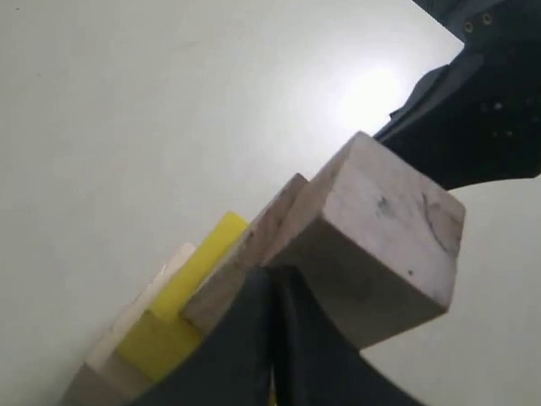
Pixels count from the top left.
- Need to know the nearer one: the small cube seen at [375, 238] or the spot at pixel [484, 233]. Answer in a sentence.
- Between the small cube seen at [375, 238] and the spot at pixel [484, 233], the one more in the foreground is the small cube seen at [375, 238].
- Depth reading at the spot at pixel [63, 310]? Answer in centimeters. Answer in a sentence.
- By my estimate, the spot at pixel [63, 310] is 28cm from the camera.
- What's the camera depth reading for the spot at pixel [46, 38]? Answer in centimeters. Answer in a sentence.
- The distance between the lens and the spot at pixel [46, 38] is 37cm.
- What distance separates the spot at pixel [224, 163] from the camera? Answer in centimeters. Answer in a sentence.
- The picture puts the spot at pixel [224, 163] at a depth of 39cm.
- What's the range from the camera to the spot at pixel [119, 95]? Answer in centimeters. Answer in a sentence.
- The distance between the camera and the spot at pixel [119, 95] comes out to 38cm.
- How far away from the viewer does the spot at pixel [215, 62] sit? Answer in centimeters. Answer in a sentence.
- The camera is separated from the spot at pixel [215, 62] by 45cm.
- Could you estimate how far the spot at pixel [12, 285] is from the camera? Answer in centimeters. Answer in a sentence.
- The depth of the spot at pixel [12, 285] is 28cm.
